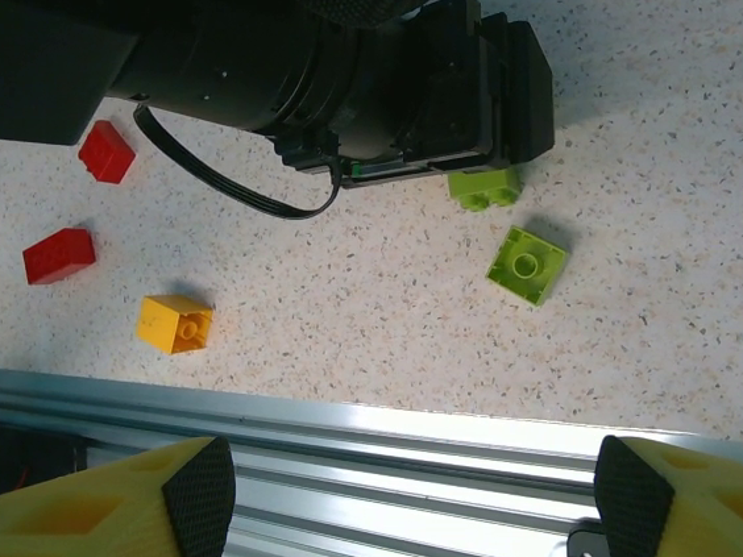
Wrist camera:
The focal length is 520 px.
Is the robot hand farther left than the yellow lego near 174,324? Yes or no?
no
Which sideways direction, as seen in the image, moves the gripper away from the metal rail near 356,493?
right
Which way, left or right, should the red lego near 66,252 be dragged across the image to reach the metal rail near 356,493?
right
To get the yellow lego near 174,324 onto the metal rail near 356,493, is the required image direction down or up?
down
